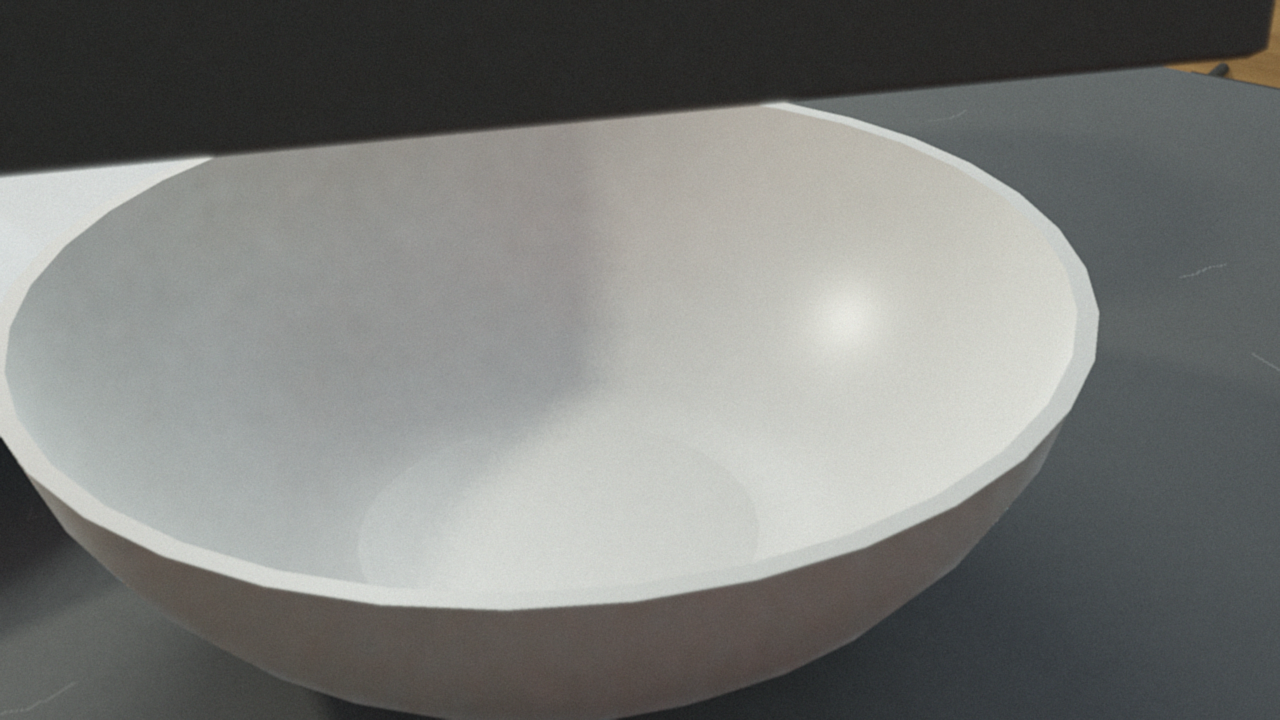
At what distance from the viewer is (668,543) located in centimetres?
27.7

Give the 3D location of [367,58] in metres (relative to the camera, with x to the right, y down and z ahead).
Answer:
(-0.018, -0.020, 0.115)

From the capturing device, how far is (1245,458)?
302 mm

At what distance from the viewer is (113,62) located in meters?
0.112

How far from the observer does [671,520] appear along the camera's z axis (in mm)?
282

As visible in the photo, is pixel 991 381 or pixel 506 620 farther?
pixel 991 381

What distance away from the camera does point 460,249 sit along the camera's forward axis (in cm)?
32.5

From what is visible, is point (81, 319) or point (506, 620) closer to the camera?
point (506, 620)

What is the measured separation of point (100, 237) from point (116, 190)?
110 mm

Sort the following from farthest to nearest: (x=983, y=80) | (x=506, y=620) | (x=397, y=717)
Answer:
(x=397, y=717) > (x=506, y=620) > (x=983, y=80)

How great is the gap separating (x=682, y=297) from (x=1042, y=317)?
0.080 metres

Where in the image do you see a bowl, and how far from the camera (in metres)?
(546, 400), 0.315 metres

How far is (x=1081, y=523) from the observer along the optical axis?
0.939 ft

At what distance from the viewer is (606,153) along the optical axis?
0.328 m

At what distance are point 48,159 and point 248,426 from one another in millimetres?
182

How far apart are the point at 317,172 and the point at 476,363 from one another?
4.5cm

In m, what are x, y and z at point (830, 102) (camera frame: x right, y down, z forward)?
(0.050, -0.068, 0.455)

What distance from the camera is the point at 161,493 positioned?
0.870 feet
